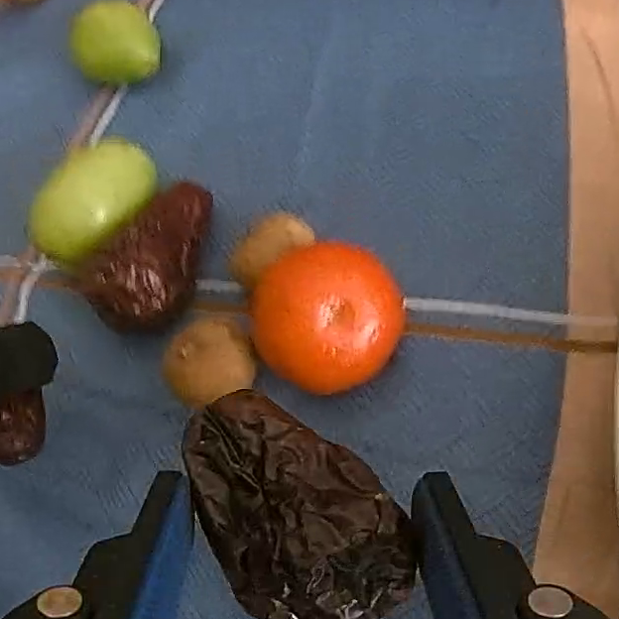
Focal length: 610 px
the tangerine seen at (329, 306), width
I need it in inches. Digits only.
1.6
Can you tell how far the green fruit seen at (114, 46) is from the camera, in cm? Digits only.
23.7
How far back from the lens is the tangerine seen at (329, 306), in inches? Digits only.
5.9
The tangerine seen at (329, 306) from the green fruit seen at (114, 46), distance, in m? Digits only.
0.171
